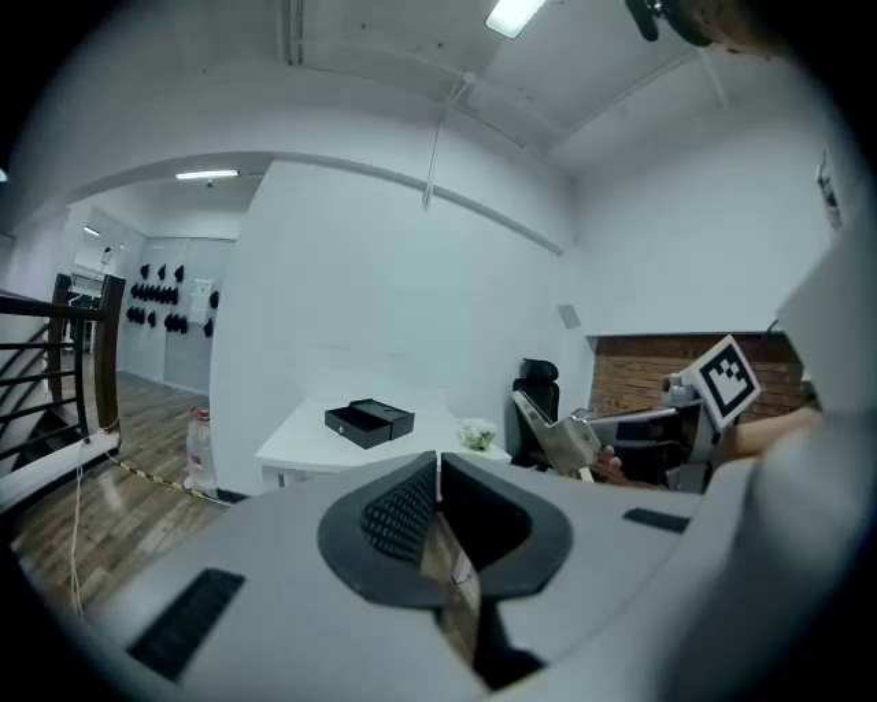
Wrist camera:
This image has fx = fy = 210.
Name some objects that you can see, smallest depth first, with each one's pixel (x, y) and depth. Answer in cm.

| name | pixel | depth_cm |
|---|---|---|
| black box | [367, 422] | 76.2 |
| black office chair | [537, 380] | 139.7 |

